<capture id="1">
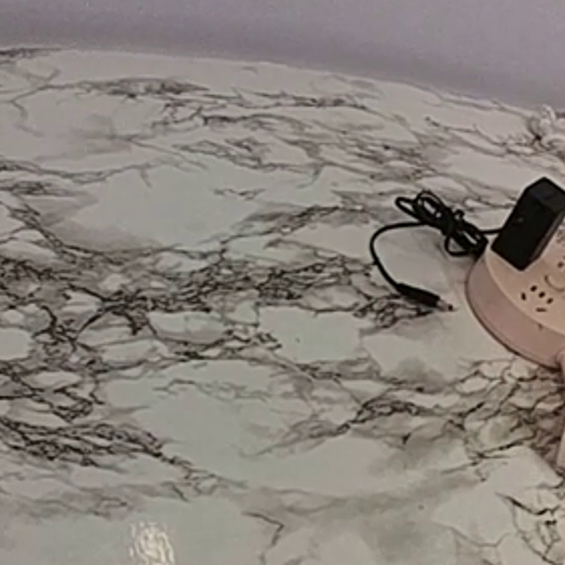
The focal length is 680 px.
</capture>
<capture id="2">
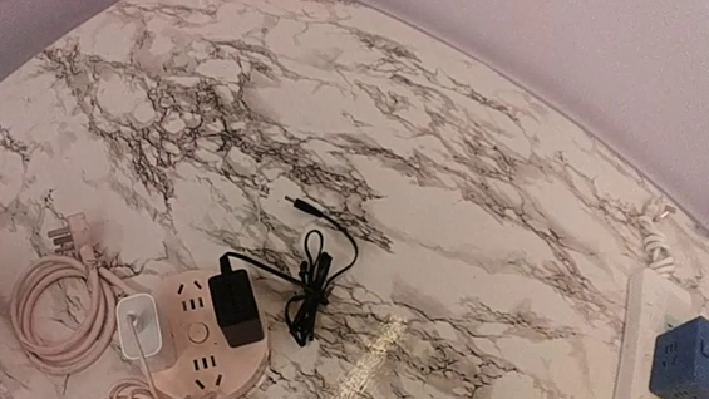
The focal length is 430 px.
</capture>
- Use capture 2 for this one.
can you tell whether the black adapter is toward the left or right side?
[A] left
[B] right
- [A] left
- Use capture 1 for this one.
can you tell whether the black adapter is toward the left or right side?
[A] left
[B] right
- [B] right
